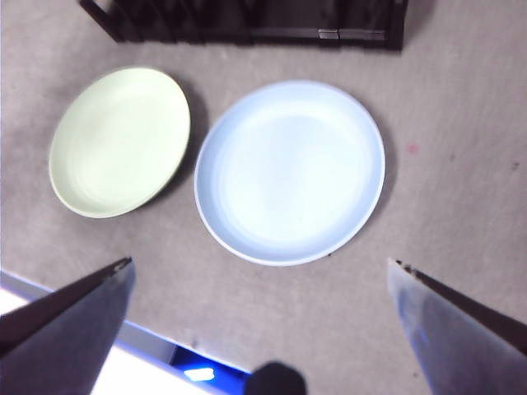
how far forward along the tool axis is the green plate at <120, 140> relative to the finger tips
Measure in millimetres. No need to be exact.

362 mm from the fingertips.

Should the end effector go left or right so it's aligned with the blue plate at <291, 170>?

Right.

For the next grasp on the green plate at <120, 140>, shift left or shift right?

Left, that's it.

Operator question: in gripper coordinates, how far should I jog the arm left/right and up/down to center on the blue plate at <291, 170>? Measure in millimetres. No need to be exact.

Shift 23 mm right and 46 mm down.

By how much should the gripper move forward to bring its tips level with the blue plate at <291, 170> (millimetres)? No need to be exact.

That'd be 267 mm.

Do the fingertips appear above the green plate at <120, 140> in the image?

No.

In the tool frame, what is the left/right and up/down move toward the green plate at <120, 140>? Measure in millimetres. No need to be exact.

You'd move 193 mm left and 35 mm down.

